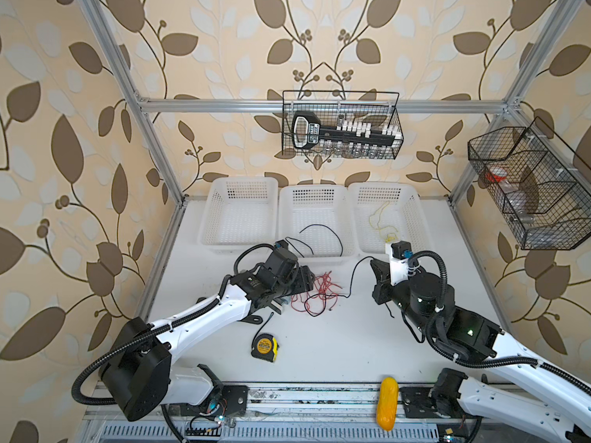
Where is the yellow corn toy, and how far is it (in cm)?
(388, 393), 73.4 cm
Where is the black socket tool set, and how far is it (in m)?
(308, 132), 0.856 m
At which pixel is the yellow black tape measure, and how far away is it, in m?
(265, 347), 0.813 m
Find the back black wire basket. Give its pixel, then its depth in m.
(316, 124), 0.834 m
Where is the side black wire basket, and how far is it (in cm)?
(530, 175), 81.2 cm
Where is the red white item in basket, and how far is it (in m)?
(496, 175), 0.821 m
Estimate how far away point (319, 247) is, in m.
1.067
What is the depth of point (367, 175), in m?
1.178
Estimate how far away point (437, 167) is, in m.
1.134
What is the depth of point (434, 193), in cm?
123.1
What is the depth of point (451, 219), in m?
1.155
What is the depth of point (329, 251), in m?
1.057
